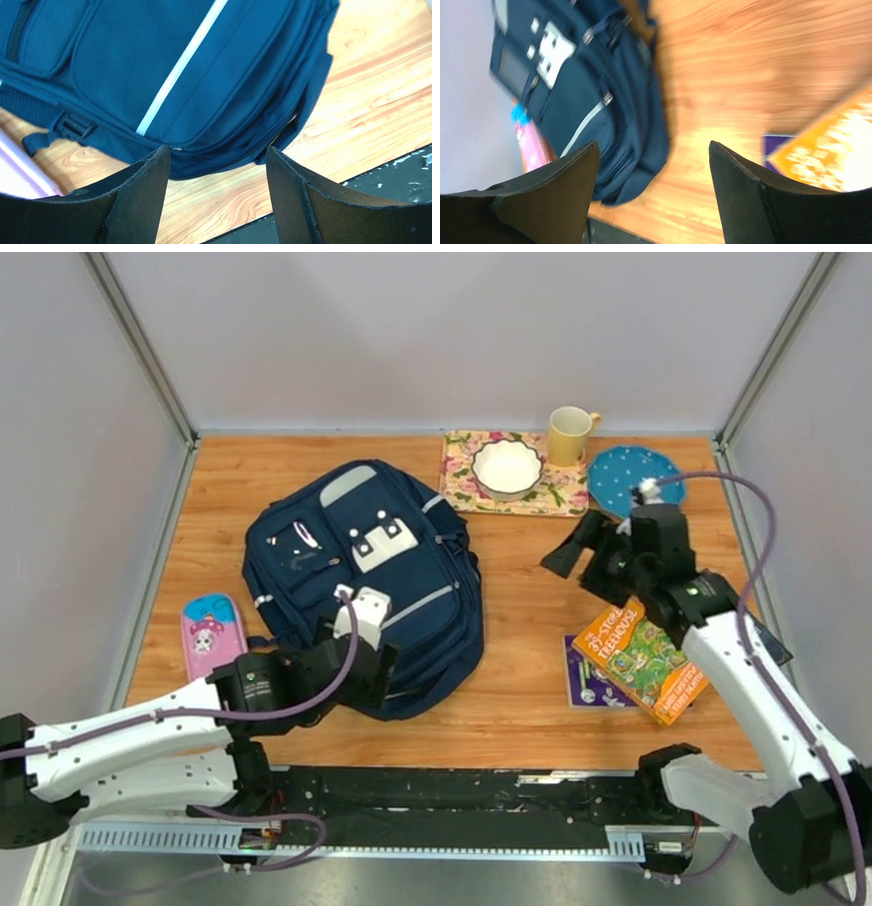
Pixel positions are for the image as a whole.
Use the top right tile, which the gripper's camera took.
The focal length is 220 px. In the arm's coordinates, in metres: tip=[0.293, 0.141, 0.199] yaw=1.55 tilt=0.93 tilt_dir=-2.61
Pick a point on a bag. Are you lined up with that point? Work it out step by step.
Bag: pixel (592, 101)
Where the gripper would land, going straight down: (730, 119)
Gap right in the image: about -0.182 m
Gap up in the image: about 0.025 m
Image right, in the arm's axes = (cos(yaw), sin(yaw)) = (cos(1.55), sin(1.55)) = (0.021, 1.000)
Image up, in the arm's axes = (-sin(yaw), cos(yaw)) = (-1.000, 0.021)
Move = gap right * image right + gap up * image up = -0.182 * (0.021, 1.000) + 0.025 * (-1.000, 0.021) = (-0.029, -0.181) m
New position = tip + move = (0.293, 0.141) + (-0.029, -0.181) = (0.264, -0.040) m
Distance to move = sqrt((-0.029)^2 + (-0.181)^2) = 0.183 m
Lined up (within 0.02 m)? 0.183 >= 0.02, so no
